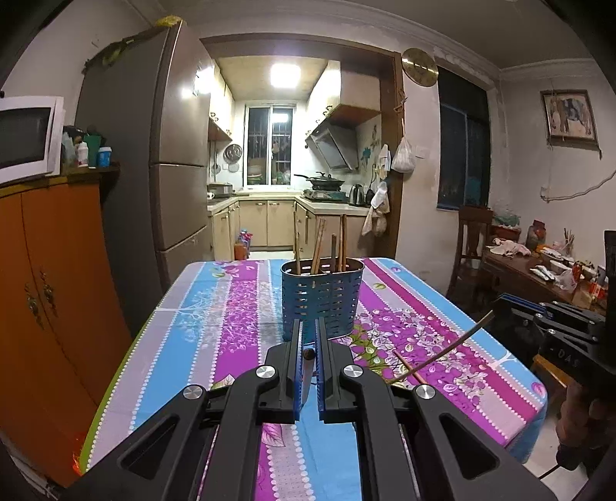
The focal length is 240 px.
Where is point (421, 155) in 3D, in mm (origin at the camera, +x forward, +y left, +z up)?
(1503, -858, 808)

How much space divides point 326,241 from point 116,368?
167.9cm

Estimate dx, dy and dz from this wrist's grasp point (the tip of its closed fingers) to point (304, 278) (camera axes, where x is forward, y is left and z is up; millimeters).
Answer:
(247, 4, 9)

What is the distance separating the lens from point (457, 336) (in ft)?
1.42

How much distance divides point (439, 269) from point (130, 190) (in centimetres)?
223.4

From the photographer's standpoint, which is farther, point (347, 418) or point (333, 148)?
point (333, 148)

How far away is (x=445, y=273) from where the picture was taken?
1907 millimetres

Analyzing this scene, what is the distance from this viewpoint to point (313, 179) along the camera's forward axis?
95.14 inches

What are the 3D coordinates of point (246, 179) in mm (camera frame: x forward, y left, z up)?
(3522, 956, 1328)

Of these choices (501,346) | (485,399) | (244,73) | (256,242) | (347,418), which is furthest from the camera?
(256,242)

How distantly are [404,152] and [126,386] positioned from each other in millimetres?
1812

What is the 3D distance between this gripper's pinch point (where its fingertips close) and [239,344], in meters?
0.33

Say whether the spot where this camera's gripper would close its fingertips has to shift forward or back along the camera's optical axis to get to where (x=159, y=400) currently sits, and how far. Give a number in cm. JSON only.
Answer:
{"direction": "forward", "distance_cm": 12.9}

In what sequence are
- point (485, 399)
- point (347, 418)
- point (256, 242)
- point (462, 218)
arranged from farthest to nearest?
point (256, 242) → point (462, 218) → point (485, 399) → point (347, 418)

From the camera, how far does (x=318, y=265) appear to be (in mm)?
445

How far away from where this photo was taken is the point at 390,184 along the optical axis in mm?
1627

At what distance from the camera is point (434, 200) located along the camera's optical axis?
5.399 feet

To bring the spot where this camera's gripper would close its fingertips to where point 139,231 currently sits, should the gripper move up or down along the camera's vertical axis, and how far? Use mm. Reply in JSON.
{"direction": "up", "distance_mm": 165}

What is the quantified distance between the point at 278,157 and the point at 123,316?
3.35 meters

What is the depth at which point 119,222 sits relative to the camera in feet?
2.50

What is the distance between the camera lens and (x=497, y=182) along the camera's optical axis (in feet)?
5.62

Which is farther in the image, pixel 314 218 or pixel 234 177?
pixel 234 177

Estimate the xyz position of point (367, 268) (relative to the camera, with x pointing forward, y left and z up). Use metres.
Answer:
(0.797, -0.205, -0.021)

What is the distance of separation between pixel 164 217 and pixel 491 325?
2.21 m

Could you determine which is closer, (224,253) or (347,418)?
(347,418)

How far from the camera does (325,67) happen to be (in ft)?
6.26

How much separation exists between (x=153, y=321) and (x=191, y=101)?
1.02 m
